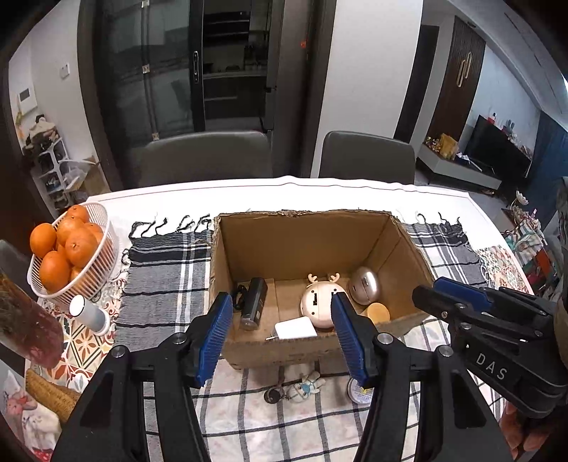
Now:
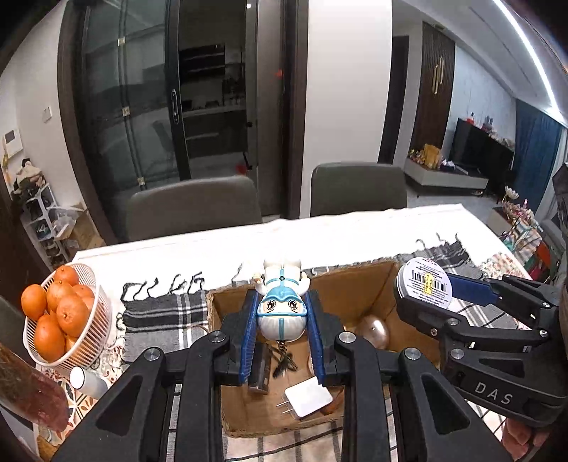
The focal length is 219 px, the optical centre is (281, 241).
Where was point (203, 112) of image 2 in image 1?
[223, 75]
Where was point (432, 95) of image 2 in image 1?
[456, 87]
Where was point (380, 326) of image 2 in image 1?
[372, 279]
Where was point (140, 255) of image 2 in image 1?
[151, 199]
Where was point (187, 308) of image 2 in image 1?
[192, 245]
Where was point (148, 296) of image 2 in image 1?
[156, 234]
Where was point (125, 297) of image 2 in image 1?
[133, 235]
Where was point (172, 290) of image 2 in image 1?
[180, 229]
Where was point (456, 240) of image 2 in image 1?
[457, 223]
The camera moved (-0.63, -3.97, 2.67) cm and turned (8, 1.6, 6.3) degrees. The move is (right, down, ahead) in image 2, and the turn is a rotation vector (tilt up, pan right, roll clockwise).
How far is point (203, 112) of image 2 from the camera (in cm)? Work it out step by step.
Match in image 1: (223, 75)
Lens distortion: too large to triangulate
Estimated depth ≈ 255.2 cm
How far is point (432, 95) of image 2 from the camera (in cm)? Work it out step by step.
Match in image 1: (456, 87)
Lens distortion: too large to triangulate
Estimated depth ≈ 173.1 cm
